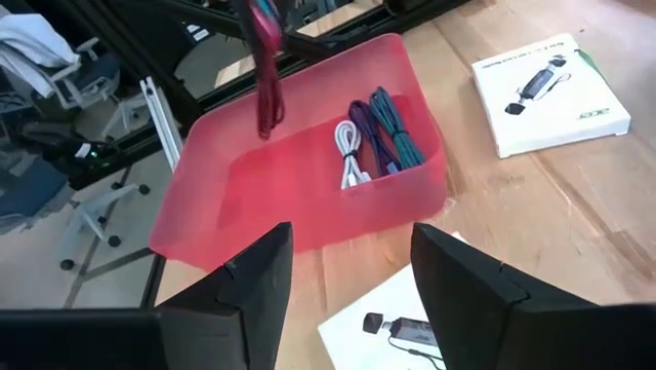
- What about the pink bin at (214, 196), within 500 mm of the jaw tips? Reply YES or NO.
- YES.
